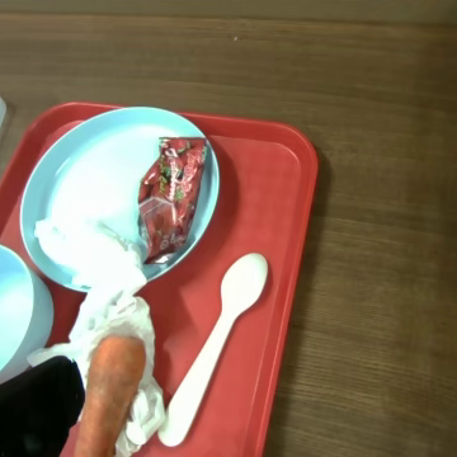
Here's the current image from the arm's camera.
Prompt: Would a small leftward shift of the gripper, as seen by the wrist camera, take it toward or away from the red wrapper?
Response: Toward.

Prompt: If one arm comes in from the left edge of the photo and another from the right, which arm is nearer to the light blue plate seen at column 90, row 170, right or left?
Response: Left.

